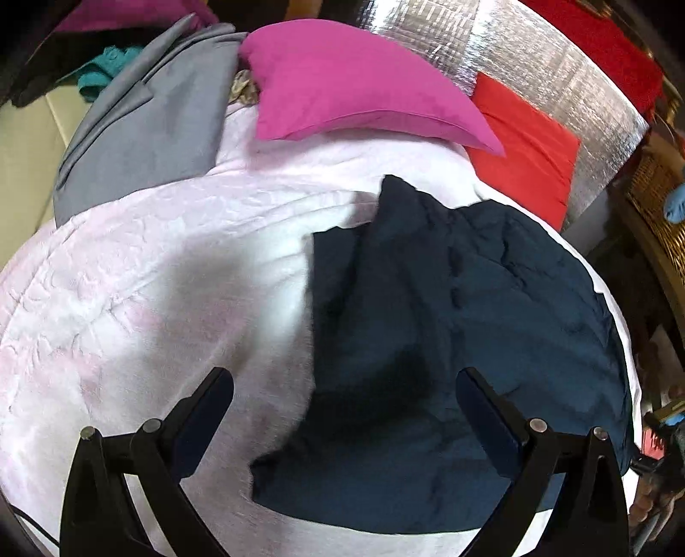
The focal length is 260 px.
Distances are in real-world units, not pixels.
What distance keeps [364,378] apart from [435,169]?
1.138ft

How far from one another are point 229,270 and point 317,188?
16.6cm

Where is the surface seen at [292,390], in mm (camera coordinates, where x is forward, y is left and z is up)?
(163, 32, -64)

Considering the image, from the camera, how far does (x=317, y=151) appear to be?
0.329 m

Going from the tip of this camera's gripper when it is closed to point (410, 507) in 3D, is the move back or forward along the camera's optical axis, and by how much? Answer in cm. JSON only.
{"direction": "back", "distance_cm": 3.0}

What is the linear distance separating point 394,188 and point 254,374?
20.5 cm

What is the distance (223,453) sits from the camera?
0.127 m

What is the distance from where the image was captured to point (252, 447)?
0.441 ft

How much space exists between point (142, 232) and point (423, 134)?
381mm

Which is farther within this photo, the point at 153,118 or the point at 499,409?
the point at 153,118

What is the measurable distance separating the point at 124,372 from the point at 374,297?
0.606 ft

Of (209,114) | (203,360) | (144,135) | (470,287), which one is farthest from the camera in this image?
(209,114)

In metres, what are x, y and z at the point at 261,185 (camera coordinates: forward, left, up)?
(0.291, 0.097, 0.130)

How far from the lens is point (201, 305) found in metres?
0.177

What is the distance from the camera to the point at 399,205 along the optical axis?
0.733 ft

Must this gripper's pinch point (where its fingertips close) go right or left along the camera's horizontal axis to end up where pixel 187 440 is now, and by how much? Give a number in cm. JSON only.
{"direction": "left", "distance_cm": 4.9}

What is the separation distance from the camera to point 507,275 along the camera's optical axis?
20.5 centimetres

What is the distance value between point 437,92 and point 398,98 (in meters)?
0.088

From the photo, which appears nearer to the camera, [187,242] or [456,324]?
[456,324]

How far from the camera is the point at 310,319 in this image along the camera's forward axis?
196 millimetres

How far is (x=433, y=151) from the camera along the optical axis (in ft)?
1.151

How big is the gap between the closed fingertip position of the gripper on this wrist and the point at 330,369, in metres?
0.014

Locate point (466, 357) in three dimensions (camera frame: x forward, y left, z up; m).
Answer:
(0.144, -0.076, -0.039)

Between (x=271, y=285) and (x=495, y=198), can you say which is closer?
(x=271, y=285)

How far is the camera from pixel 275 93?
0.210 m

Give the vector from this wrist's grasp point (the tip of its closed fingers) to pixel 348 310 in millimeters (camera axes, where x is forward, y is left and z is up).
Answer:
(28, -5, 24)

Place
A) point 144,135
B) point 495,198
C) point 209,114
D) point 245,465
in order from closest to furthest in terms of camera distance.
point 245,465 < point 144,135 < point 209,114 < point 495,198
